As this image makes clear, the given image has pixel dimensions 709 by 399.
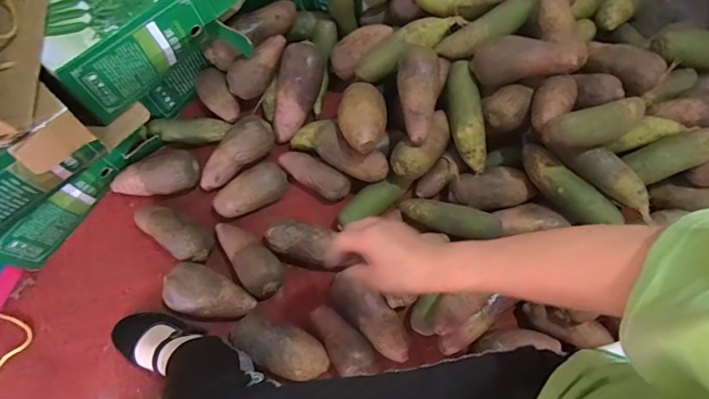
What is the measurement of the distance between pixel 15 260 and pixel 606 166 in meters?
1.001

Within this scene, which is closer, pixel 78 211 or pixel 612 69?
pixel 612 69

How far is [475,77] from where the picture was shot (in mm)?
739

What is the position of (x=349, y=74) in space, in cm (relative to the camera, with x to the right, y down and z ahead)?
(-0.9, -24.6, 81.4)

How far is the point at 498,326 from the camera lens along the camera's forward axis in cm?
74.0

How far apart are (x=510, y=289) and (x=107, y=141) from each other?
70.0cm

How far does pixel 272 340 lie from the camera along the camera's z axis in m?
0.660

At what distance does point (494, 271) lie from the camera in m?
0.363

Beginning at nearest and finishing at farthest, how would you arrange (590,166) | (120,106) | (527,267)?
(527,267) → (590,166) → (120,106)

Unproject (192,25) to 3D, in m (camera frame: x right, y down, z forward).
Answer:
(-0.274, -0.294, 0.701)

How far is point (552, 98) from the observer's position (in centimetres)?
66.1

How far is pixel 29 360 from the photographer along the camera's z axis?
732 mm

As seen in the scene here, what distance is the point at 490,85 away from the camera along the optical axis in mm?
731

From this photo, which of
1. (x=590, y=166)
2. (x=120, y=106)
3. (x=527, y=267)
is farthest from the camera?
(x=120, y=106)

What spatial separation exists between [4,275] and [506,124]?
93.4 cm

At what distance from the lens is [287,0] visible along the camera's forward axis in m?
0.844

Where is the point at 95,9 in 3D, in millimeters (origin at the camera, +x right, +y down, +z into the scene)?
(-405, -298, 649)

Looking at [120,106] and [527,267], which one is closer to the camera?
[527,267]

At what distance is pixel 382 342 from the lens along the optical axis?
2.177ft

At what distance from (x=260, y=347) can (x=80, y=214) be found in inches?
17.16

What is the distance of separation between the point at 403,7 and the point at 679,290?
73.3cm

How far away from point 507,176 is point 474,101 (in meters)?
0.147
